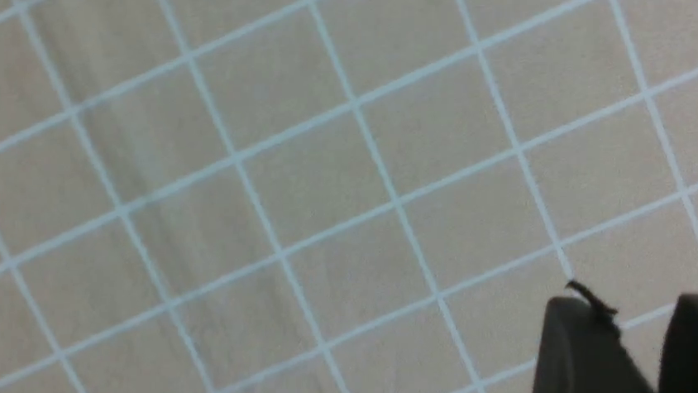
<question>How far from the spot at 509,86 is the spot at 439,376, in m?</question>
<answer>Around 0.113m, point to point.</answer>
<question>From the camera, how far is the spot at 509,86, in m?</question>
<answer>I'd say 0.264m.</answer>
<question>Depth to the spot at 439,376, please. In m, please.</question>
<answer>It's roughly 0.289m from the lens.</answer>
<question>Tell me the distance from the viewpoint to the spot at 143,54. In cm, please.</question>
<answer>I'd say 26.3cm.</answer>
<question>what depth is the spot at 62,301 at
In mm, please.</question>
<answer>283mm from the camera.</answer>
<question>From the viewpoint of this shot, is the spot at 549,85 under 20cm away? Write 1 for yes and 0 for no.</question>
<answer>0</answer>
